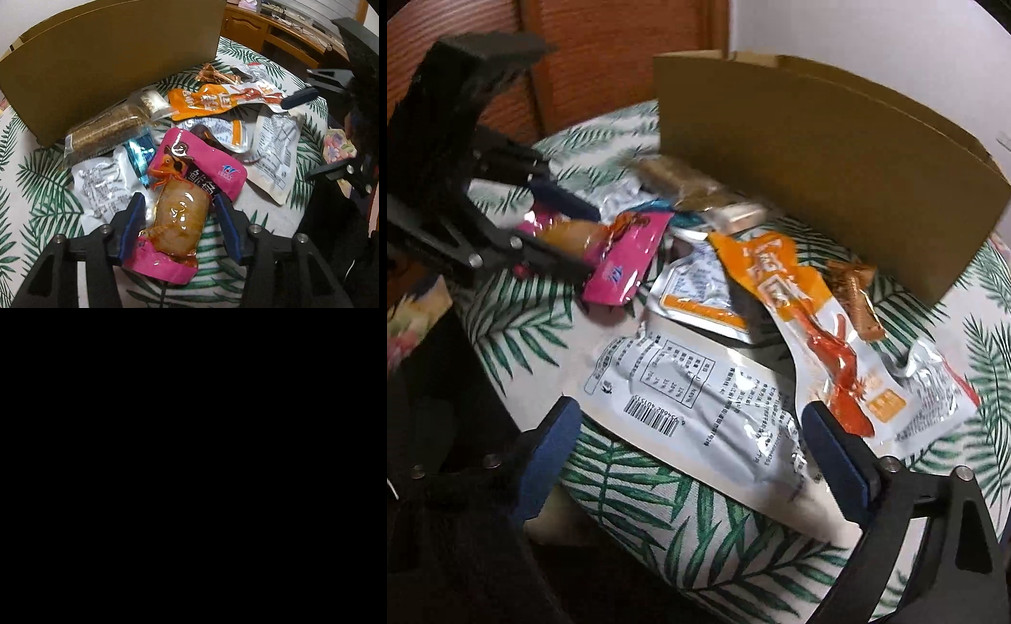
- I'm checking: point (153, 50) further than 13 inches from the camera?
- no
- I'm checking: the blue wrapper @ (140, 155) further than 4 inches from the camera?
- yes
- I'm checking: point (160, 186) further than 3.4 inches from the camera?
- yes
- I'm checking: the cluttered wooden desk @ (278, 28) further than 65 inches from the camera?
- no
- I'm checking: the pink snack pack @ (183, 190) further than 3 inches from the camera?
- yes
